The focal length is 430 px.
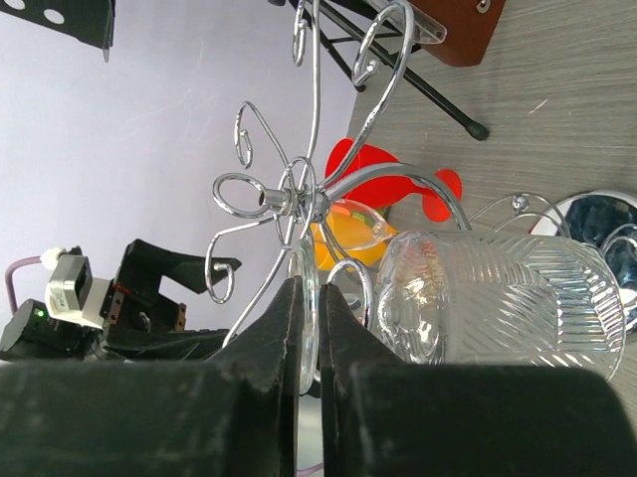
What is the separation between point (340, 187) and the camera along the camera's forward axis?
262 mm

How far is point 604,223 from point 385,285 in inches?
12.99

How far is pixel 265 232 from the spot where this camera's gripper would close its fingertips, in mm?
778

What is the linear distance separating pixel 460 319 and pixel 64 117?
77.9 cm

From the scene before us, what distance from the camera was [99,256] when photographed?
2.589 feet

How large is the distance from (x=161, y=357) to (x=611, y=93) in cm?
51.2

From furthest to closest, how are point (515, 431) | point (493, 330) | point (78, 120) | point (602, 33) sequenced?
point (78, 120) → point (602, 33) → point (493, 330) → point (515, 431)

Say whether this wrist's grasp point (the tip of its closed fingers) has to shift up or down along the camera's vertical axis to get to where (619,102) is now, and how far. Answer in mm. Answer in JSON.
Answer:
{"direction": "up", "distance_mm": 148}

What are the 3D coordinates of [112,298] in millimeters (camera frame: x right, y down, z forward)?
(-212, 62, 444)

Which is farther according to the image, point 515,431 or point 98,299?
point 98,299

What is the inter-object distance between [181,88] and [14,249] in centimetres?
40.2

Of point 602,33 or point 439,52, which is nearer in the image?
point 602,33

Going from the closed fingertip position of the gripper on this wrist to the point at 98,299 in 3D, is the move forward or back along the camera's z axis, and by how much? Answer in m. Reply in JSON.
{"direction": "forward", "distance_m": 0.286}

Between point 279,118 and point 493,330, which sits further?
point 279,118

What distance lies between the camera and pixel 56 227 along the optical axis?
751mm

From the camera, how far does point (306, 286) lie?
13.5cm

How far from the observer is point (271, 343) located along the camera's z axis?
3.50 inches

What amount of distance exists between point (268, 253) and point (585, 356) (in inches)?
32.05

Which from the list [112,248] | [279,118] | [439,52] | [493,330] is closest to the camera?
[493,330]

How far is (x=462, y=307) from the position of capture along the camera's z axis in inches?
5.58

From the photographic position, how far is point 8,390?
3.3cm

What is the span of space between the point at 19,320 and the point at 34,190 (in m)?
0.358

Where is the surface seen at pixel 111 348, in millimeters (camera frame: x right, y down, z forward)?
(-192, 102, 398)

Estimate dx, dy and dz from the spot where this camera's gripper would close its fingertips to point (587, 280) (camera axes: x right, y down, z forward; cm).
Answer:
(9.8, -0.2, 0.3)

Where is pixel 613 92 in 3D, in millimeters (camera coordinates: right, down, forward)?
(289, -143, 416)

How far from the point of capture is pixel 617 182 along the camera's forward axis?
40.1 cm

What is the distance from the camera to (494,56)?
0.556 meters
